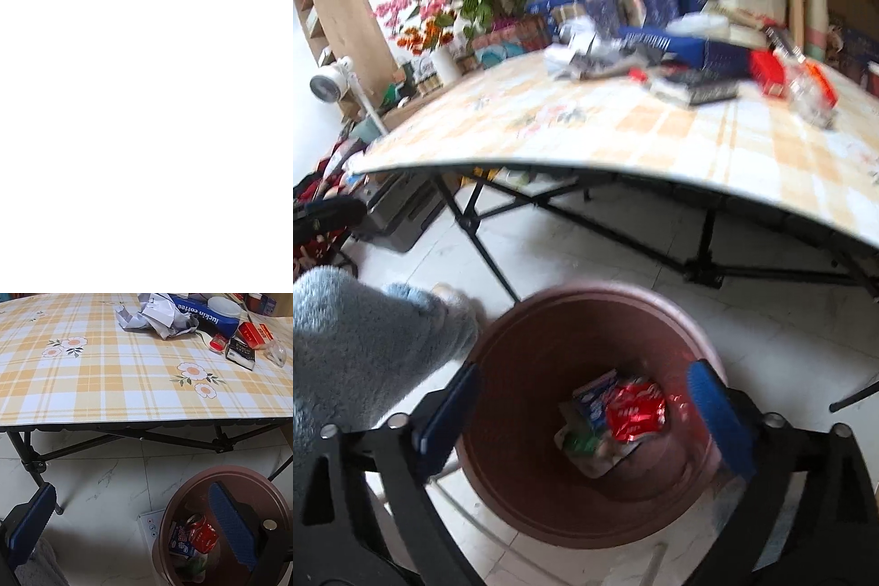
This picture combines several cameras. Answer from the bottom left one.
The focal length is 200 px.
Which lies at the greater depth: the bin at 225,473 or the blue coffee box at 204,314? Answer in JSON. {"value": "bin"}
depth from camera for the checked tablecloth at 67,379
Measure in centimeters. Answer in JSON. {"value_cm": 20}
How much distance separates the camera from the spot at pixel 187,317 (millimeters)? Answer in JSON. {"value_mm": 280}
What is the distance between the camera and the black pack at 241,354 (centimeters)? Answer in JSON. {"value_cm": 27}
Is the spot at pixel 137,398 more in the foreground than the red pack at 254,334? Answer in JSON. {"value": true}
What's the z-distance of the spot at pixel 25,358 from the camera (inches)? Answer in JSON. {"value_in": 9}
